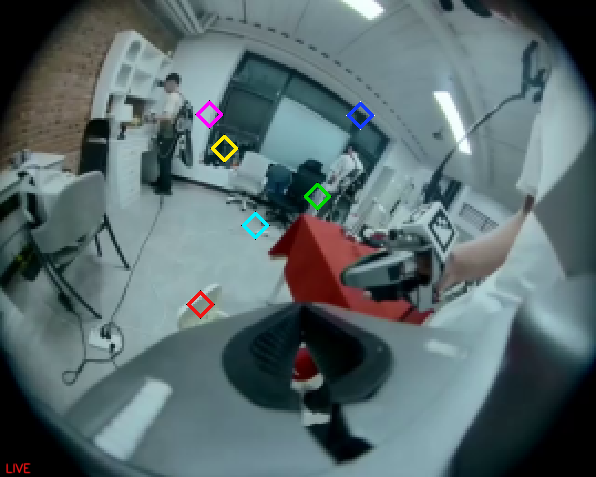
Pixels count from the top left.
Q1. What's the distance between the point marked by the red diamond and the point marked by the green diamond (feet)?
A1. The segment joining the point marked by the red diamond and the point marked by the green diamond has a length of 8.5 feet.

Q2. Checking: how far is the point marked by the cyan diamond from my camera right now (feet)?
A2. The distance between the lens and the point marked by the cyan diamond is 6.1 feet.

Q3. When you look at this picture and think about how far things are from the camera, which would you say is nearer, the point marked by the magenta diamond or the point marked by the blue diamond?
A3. Of the point marked by the magenta diamond and the point marked by the blue diamond, nearest the camera position is the point marked by the magenta diamond.

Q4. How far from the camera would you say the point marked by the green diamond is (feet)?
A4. Along the camera's viewing axis, the point marked by the green diamond is 8.8 feet out.

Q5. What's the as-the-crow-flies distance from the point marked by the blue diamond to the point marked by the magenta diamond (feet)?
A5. The distance of the point marked by the blue diamond from the point marked by the magenta diamond is about 9.7 feet.

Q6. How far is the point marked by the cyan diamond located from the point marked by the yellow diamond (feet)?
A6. The point marked by the cyan diamond and the point marked by the yellow diamond sit about 5.5 feet from each other.

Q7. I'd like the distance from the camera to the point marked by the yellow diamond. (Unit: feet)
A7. The estimated depth of the point marked by the yellow diamond from the camera is 7.1 feet.

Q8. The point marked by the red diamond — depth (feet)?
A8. By my estimate, the point marked by the red diamond is 1.1 feet from the camera.

